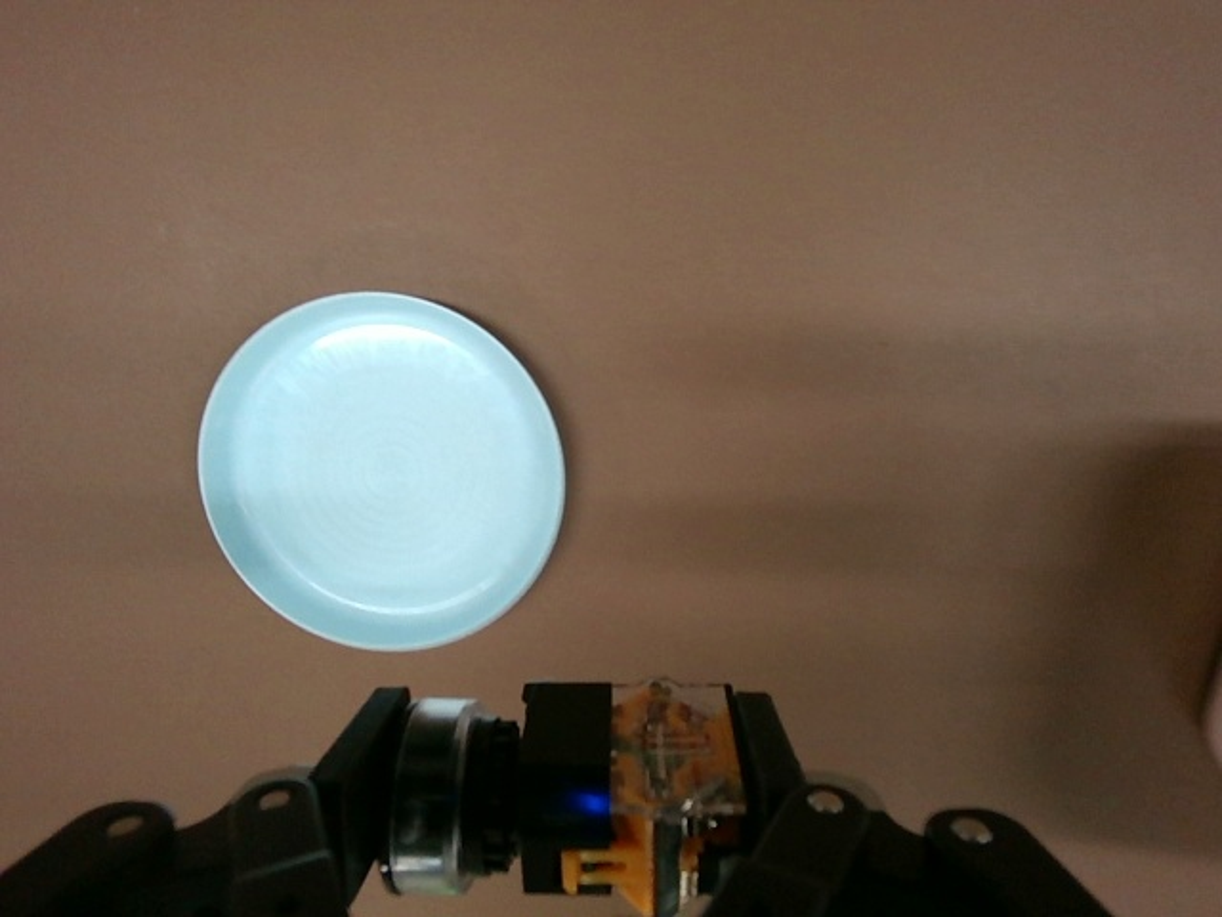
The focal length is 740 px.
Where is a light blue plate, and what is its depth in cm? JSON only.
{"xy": [384, 459], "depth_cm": 38.6}
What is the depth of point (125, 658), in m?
0.41
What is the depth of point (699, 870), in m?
0.12
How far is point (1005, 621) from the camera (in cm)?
41.1
